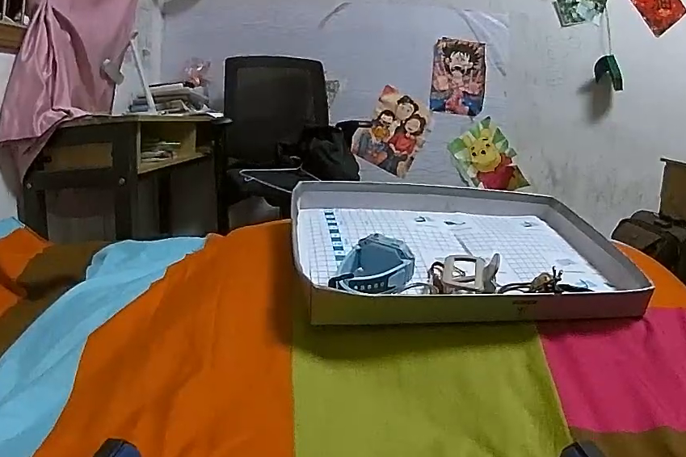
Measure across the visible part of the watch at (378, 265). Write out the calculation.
Physical size ≈ 6.3 cm
Edges: (344, 258), (413, 272)
Size in the image = √((413 − 344)² + (272 − 258)²) = 70 px
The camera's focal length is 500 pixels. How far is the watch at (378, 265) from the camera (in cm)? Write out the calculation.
Depth = focal length × physical size / size in the image = 500 × 6.3 / 70 = 45.0 cm
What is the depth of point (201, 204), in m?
2.29
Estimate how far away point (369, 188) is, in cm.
60.3
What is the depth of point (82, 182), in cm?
111.7
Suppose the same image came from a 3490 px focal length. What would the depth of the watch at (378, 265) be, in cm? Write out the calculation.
Depth = focal length × physical size / size in the image = 3490 × 6.3 / 70 = 314.1 cm
